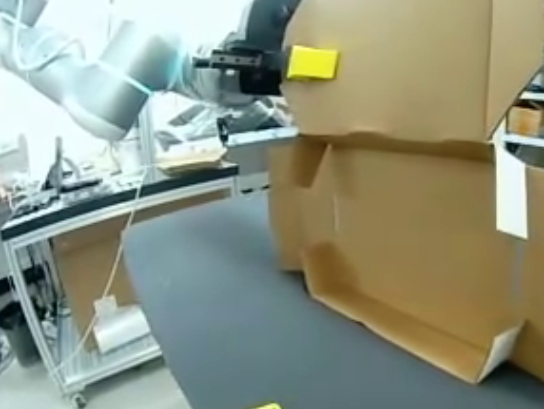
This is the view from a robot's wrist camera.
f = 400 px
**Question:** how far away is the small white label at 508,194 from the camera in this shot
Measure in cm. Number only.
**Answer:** 18

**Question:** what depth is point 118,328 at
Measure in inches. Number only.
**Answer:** 61

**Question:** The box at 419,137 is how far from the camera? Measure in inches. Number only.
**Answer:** 9

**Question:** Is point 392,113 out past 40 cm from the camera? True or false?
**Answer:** false

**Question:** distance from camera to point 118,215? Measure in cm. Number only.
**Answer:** 150

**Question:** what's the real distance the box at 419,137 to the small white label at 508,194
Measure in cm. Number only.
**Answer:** 6

